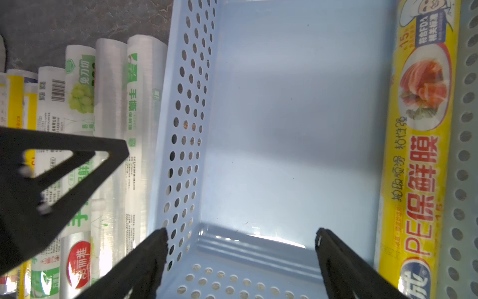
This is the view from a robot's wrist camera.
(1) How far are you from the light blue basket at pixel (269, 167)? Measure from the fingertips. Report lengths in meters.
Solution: 0.113 m
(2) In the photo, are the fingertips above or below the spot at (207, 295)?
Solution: above
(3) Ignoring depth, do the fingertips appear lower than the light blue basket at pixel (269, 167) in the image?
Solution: yes
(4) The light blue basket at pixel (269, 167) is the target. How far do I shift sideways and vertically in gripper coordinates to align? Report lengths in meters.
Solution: right by 0.035 m, down by 0.022 m
